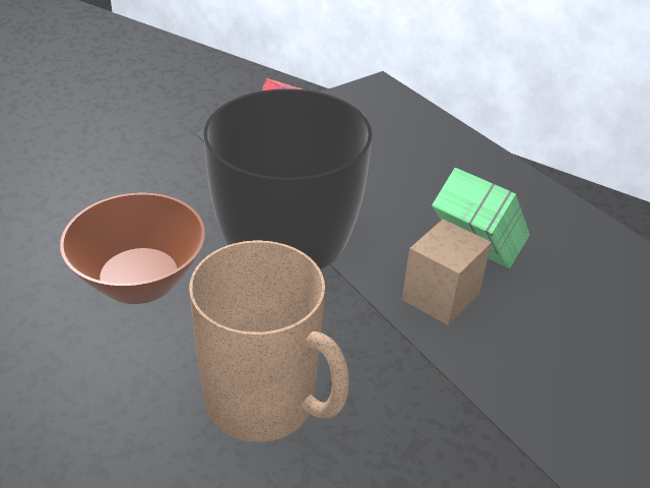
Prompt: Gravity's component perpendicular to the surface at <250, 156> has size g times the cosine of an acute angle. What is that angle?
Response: 83 degrees

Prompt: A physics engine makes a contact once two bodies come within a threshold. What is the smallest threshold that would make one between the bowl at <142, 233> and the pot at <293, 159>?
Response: 1.3 centimeters

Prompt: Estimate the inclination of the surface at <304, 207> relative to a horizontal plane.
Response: 88 degrees

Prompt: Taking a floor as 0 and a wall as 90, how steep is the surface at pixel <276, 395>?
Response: 88 degrees

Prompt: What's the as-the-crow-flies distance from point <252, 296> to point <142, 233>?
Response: 15.5 centimeters

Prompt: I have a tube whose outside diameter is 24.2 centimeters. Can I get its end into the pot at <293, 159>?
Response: No

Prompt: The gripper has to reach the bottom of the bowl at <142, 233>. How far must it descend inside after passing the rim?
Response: 3.9 centimeters

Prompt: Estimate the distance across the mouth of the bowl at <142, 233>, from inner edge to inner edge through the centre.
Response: 10.5 centimeters

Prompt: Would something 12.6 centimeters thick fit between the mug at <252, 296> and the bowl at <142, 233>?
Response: No

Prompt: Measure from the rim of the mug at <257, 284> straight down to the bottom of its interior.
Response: 9.9 centimeters

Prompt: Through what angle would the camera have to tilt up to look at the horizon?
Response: 40 degrees

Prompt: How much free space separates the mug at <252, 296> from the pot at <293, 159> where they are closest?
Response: 6.6 centimeters

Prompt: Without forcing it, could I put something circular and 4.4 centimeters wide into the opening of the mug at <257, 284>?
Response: Yes

